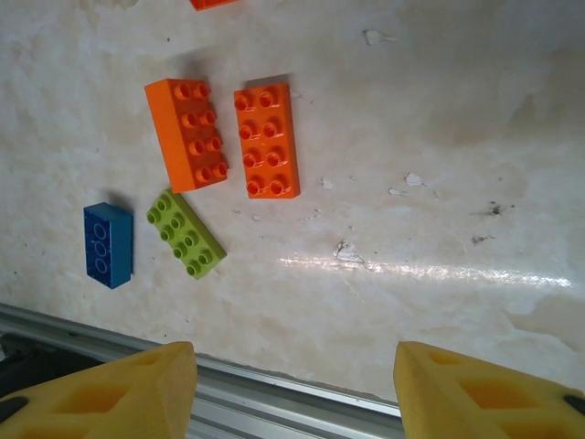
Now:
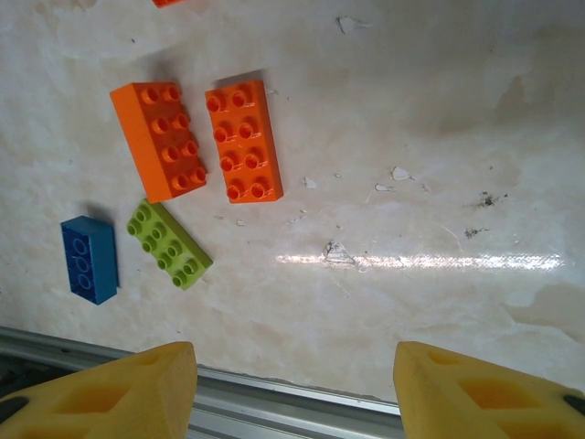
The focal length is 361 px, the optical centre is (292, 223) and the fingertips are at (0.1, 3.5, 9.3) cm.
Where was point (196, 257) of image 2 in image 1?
[211, 248]
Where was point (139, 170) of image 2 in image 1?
[166, 161]
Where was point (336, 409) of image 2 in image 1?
[336, 406]
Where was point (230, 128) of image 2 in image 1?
[255, 127]
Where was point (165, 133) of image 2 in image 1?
[193, 128]
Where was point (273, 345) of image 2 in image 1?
[279, 339]
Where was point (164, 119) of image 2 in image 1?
[194, 114]
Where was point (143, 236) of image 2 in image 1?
[162, 225]
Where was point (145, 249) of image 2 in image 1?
[163, 237]
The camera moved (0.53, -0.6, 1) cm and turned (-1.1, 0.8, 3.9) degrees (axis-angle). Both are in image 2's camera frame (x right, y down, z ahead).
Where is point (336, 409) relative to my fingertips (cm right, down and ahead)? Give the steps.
In image 1: (336, 406)
Lens distortion: small
Without the rotation = (336, 406) rotated by (1.1, -0.8, -3.9) degrees = (342, 394)
Parallax in y = 394 - 409 = -15 px
Pixels from centre = 394 - 223 = 171 px
Depth = (focal length * move down - pixels from centre * move ahead) / parallax = (361 * (-0.6) - 171 * 1) / (-15) = (-216.6 - 171) / (-15) = -387.6 / (-15) = 25.8 cm
Right of the camera ~ 3.2 cm
Down from the camera ~ 13.4 cm
From the fingertips = (right, down, depth) - fingertips = (3.2, 13.4, 25.8) - (0.1, 3.5, 9.3) = (3.1, 9.9, 16.5) cm
If I closed now, would that point be between the fingertips? no
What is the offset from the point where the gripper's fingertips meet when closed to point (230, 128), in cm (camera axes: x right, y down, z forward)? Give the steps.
In image 1: (255, 127)
Lens distortion: small
Without the rotation = (255, 127) rotated by (1.1, -0.8, -3.9) degrees = (243, 122)
Parallax in x = 243 - 230 = 13 px
Pixels from centre = 243 - 292 = -49 px
Depth = (focal length * move right - pixels from centre * move ahead) / parallax = (361 * 0.53 - (-49) * 1) / 13 = (191.33 - (-49)) / 13 = 240.33 / 13 = 18.5 cm
Right of the camera = (x - centre x) * depth / focal length = (230 - 292) * 18.5 / 361 = -3.2 cm
Down from the camera = (y - centre y) * depth / focal length = (128 - 223) * 18.5 / 361 = -4.9 cm
From the fingertips = (right, down, depth) - fingertips = (-3.2, -4.9, 18.5) - (0.1, 3.5, 9.3) = (-3.3, -8.4, 9.2) cm
If I closed now, would that point be between the fingertips? no
